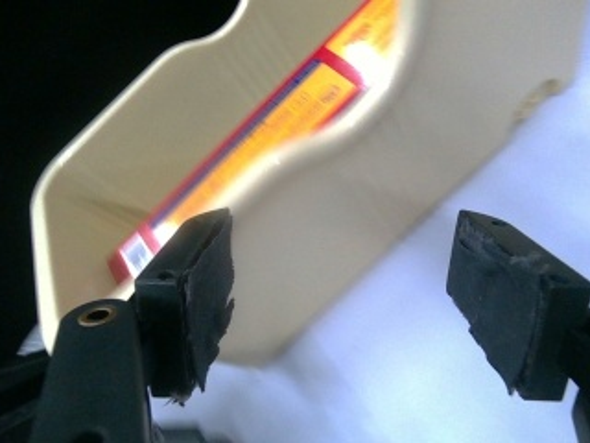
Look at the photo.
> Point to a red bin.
no red bin in view
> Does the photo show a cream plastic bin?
yes
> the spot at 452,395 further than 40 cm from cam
no
